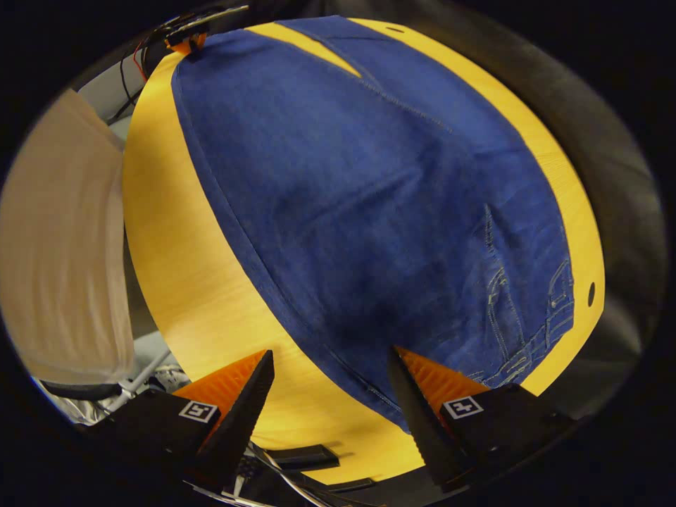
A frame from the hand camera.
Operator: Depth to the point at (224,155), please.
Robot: about 154 mm
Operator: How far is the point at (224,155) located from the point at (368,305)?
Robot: about 177 mm
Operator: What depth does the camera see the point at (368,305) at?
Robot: about 155 mm
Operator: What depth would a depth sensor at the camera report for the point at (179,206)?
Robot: about 149 mm
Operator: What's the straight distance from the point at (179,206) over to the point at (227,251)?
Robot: about 65 mm
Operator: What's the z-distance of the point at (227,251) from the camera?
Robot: about 150 mm
